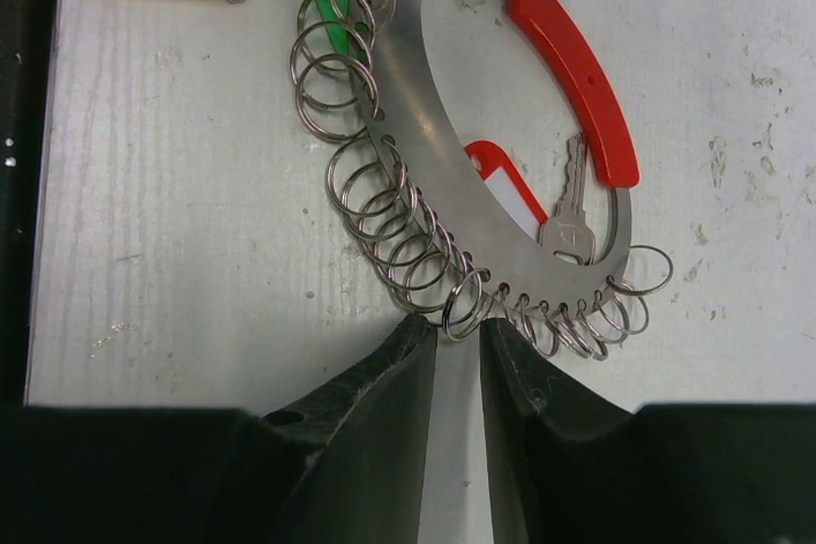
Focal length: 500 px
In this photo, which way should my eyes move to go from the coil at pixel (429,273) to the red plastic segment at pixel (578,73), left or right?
Right.
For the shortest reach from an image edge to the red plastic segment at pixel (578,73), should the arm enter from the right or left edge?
Right.
